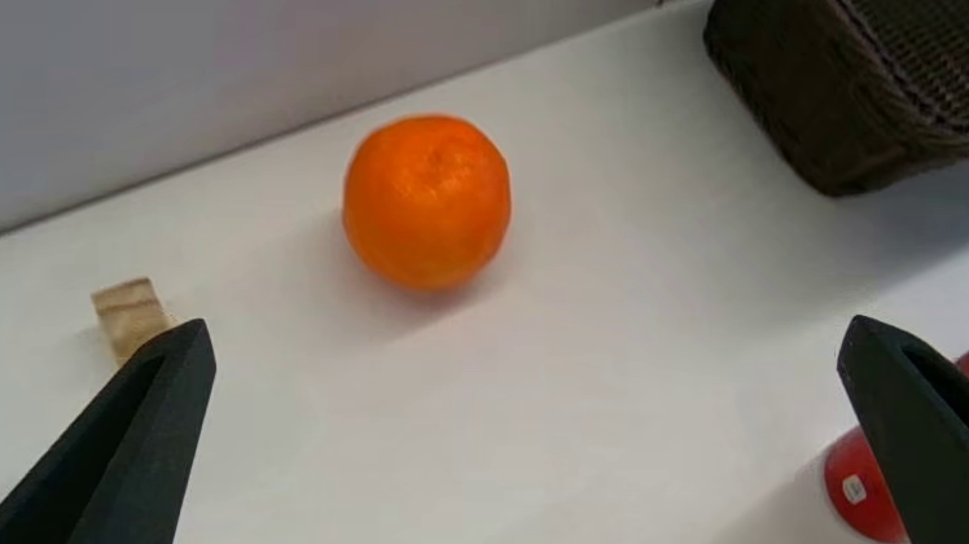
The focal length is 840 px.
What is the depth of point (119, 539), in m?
0.086
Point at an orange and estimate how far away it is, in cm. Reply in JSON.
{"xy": [426, 201], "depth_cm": 34.4}
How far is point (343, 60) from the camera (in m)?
0.405
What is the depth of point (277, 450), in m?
0.360
